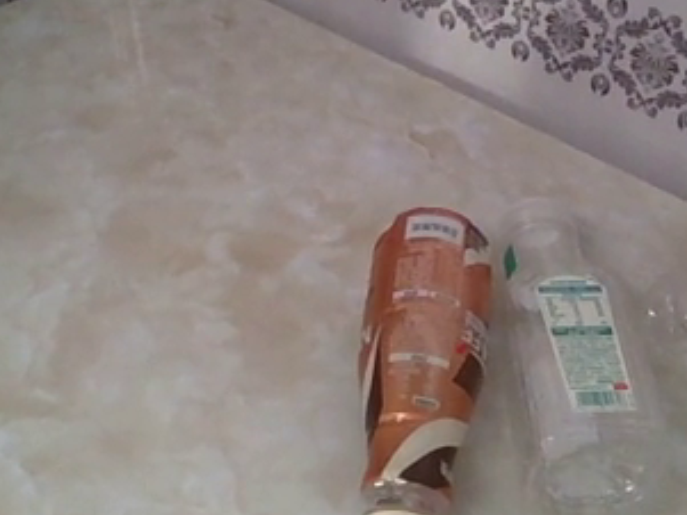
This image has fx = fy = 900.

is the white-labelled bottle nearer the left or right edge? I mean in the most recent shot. Right
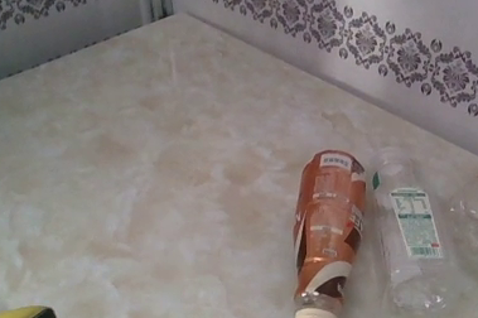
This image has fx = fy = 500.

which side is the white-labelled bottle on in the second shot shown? Right
